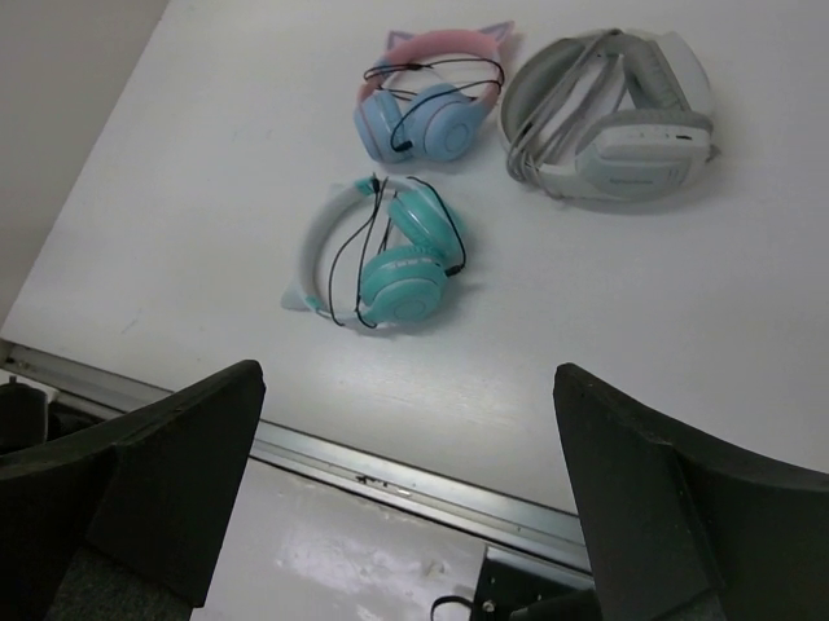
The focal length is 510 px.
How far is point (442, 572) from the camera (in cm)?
44.9
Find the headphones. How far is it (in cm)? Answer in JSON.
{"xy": [637, 154], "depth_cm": 44.1}
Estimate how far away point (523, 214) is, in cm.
54.9
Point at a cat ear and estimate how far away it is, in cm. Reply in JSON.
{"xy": [499, 31], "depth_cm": 61.5}
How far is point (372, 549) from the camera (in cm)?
47.6
